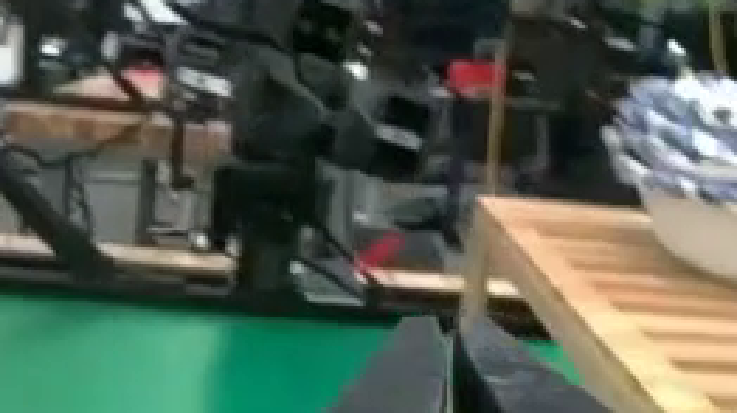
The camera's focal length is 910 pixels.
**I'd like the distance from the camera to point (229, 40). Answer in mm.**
Depth: 585 millimeters.

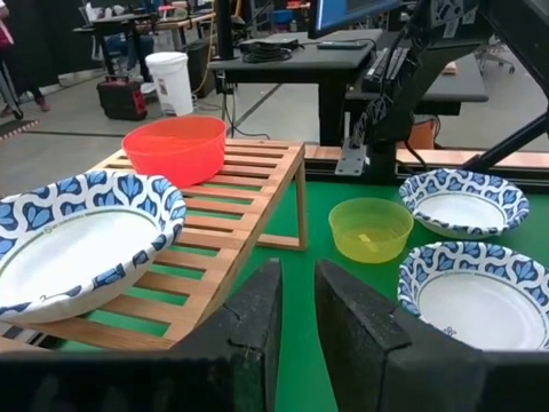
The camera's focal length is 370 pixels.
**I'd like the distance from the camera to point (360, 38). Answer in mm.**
Depth: 1284 millimeters.

